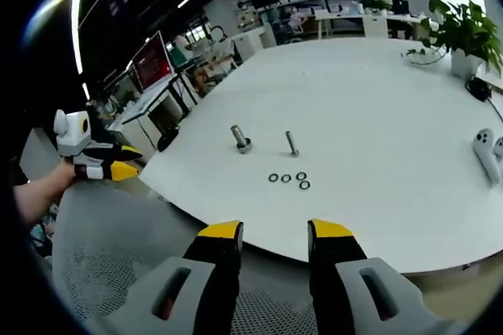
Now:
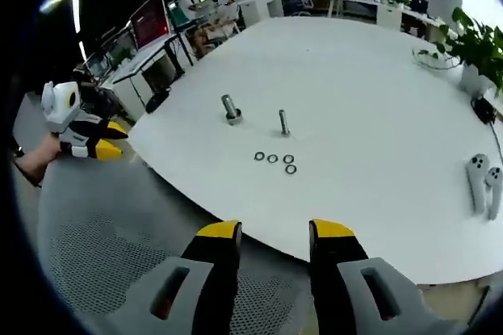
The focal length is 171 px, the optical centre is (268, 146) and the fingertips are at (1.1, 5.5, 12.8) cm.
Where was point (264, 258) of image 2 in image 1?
[281, 270]
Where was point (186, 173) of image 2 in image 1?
[205, 203]
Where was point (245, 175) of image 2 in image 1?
[261, 196]
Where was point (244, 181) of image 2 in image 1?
[261, 202]
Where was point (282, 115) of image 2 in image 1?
[289, 136]
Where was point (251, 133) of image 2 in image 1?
[262, 158]
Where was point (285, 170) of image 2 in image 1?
[299, 186]
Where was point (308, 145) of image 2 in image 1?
[316, 159]
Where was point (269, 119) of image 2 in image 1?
[277, 142]
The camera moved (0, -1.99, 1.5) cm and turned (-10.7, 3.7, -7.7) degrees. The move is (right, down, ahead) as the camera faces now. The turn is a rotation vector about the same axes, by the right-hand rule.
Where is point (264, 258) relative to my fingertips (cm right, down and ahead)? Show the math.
In image 1: (281, 270)
Lens distortion: too large to triangulate
Depth by eye ≈ 20.8 cm
Right of the camera ≈ -0.6 cm
Down from the camera ≈ 16.1 cm
Offset = (right, down, depth) - fingertips = (-0.6, 16.1, 20.8) - (1.1, 5.5, 12.8) = (-1.7, 10.6, 8.0) cm
Would the fingertips close on that exact spot? no
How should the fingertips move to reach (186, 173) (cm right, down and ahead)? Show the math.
In image 1: (205, 203)
Lens distortion: too large to triangulate
Depth by eye ≈ 31.7 cm
Right of the camera ≈ -16.6 cm
Down from the camera ≈ 5.5 cm
Offset = (right, down, depth) - fingertips = (-16.6, 5.5, 31.7) - (1.1, 5.5, 12.8) = (-17.7, 0.0, 18.9) cm
Would the fingertips close on that exact spot? no
